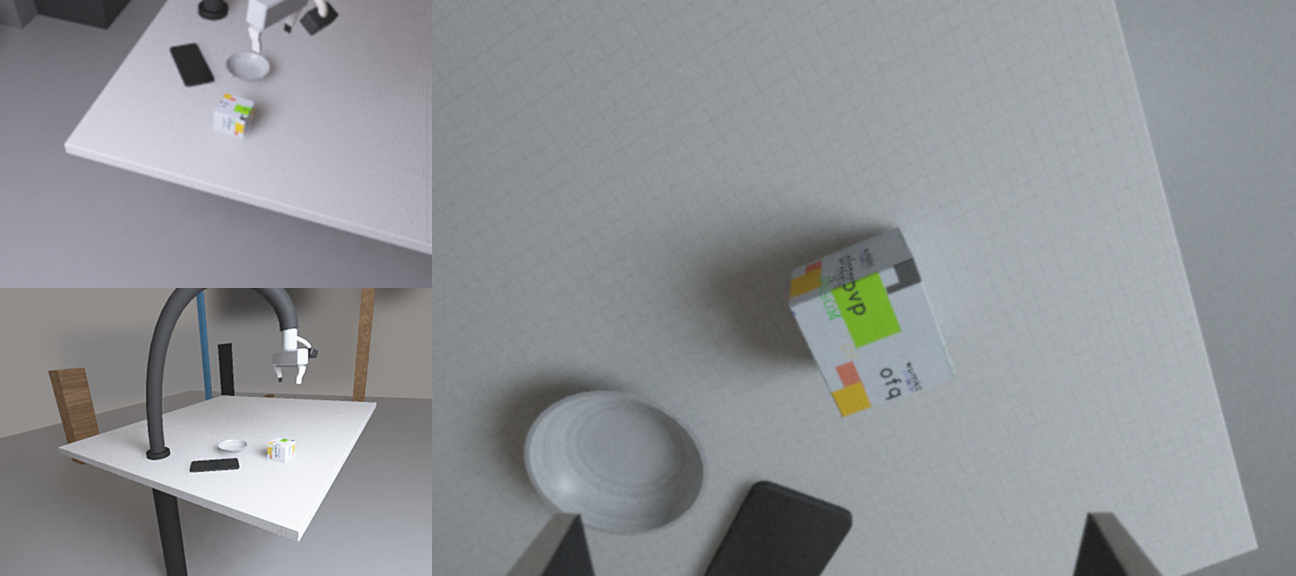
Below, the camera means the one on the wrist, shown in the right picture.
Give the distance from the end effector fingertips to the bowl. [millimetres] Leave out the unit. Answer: 321
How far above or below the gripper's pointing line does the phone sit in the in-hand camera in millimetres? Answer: down: 252
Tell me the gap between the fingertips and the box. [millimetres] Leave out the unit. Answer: 192
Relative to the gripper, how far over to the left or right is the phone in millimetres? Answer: left: 50
